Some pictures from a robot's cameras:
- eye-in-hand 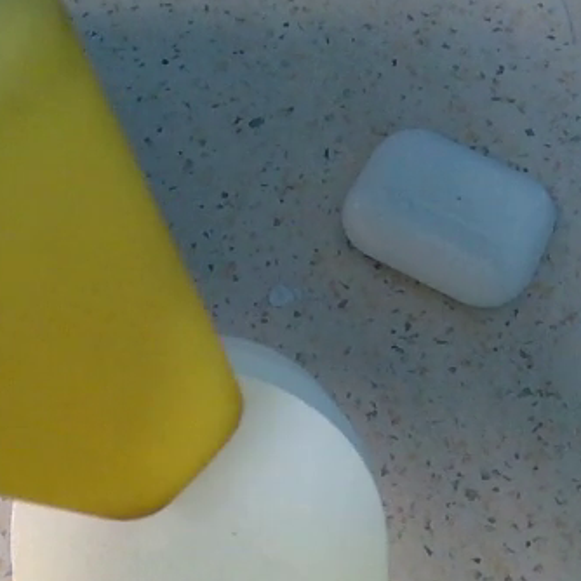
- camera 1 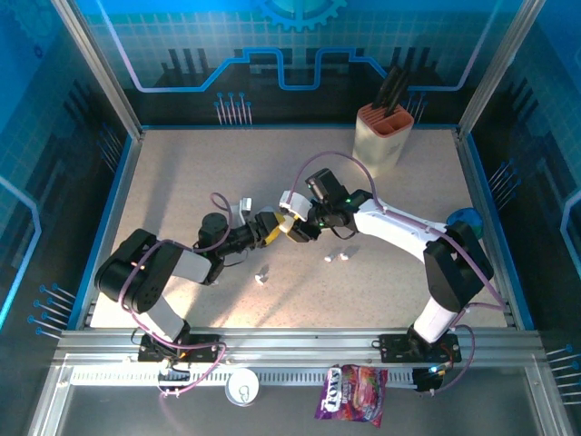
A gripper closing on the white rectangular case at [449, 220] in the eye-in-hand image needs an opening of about 5.9 centimeters.
